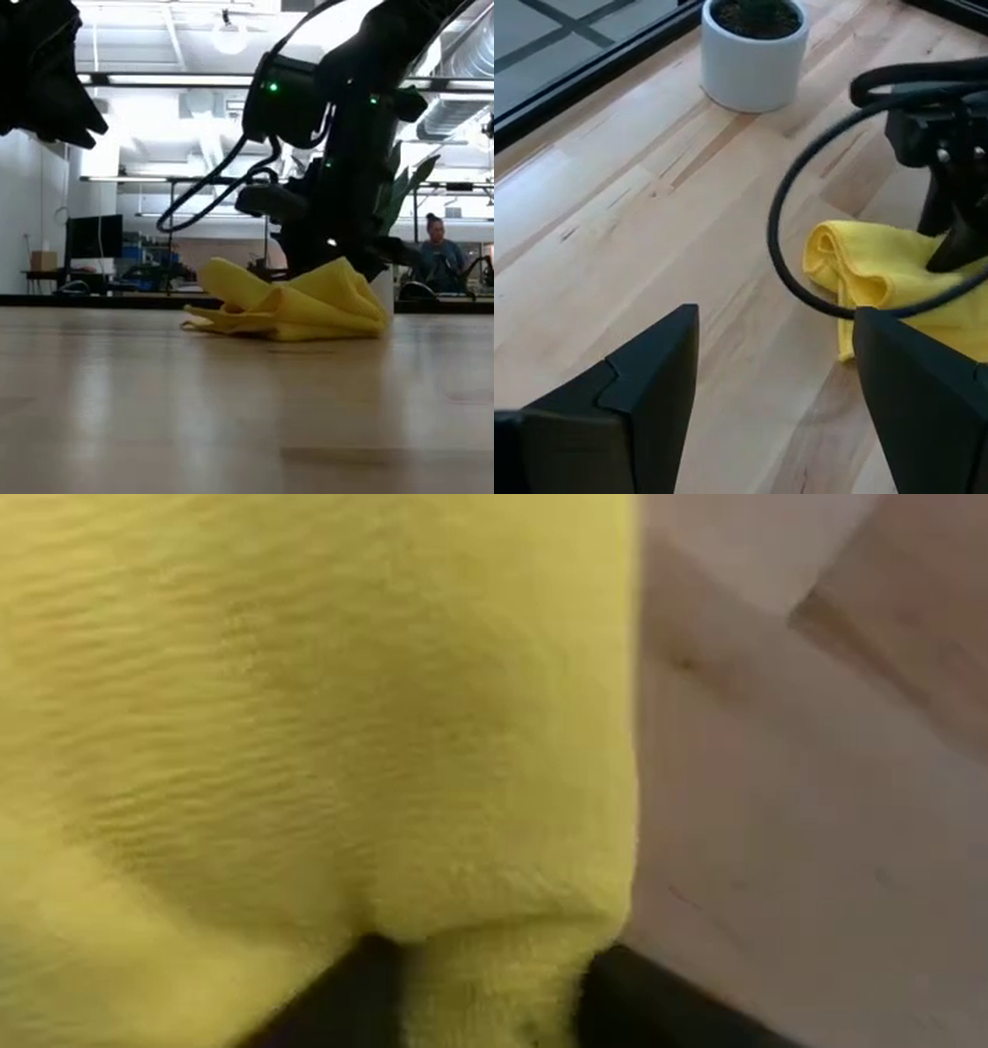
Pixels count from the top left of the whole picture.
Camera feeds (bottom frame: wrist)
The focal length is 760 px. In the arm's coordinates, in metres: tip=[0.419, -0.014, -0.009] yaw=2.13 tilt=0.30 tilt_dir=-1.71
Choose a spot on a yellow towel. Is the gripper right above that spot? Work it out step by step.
Yellow towel: pixel (248, 720)
Going straight down, the gripper lands at: (495, 965)
Offset right in the picture ≈ -0.030 m
Offset up in the picture ≈ 0.035 m
Picture right, in the arm's axes = (cos(yaw), sin(yaw)) = (cos(2.13), sin(2.13)) = (-0.531, 0.848)
Picture up, in the arm's axes = (-sin(yaw), cos(yaw)) = (-0.848, -0.531)
Move = offset right × picture right + offset up × picture up = -0.030 × (-0.531, 0.848) + 0.035 × (-0.848, -0.531) = (-0.014, -0.044) m
Target = tip + move = (0.419, -0.014) + (-0.014, -0.044) = (0.405, -0.058) m
Distance to move = √((-0.014)² + (-0.044)²) = 0.046 m
Lined up (within 0.02 m)? 0.046 ≥ 0.02, so no
